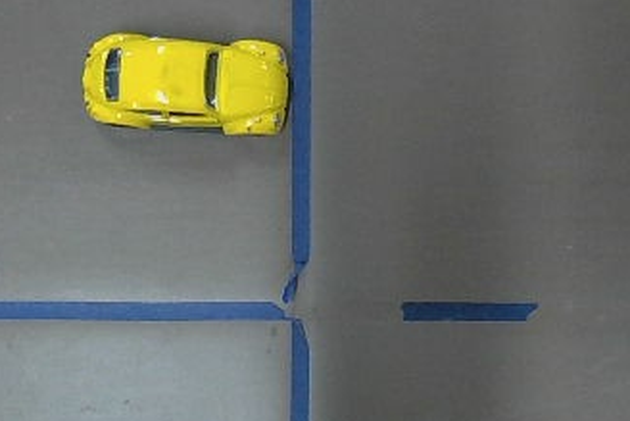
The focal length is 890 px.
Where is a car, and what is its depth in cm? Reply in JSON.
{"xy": [145, 81], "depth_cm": 44.2}
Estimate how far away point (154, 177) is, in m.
0.487
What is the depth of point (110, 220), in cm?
48.8
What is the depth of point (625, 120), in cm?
48.4
